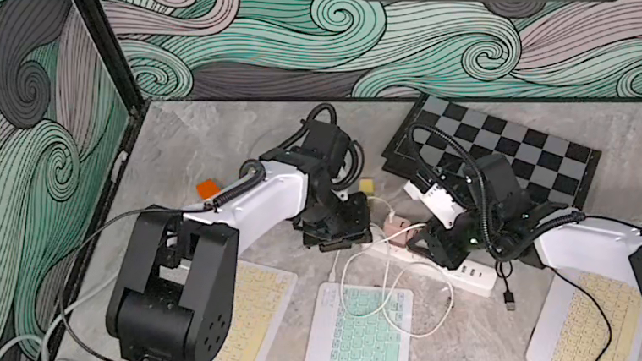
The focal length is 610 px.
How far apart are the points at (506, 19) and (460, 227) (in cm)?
47.1
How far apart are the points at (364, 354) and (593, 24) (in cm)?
72.3
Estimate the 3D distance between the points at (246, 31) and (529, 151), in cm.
57.2
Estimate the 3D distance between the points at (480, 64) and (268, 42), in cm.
41.8
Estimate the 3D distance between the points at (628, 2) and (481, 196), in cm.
55.0
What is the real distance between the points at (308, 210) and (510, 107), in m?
0.62
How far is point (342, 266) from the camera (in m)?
0.98
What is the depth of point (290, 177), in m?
0.70
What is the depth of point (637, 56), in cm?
121.2
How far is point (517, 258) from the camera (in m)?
0.75
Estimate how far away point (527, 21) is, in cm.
115.5
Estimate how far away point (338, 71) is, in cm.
123.5
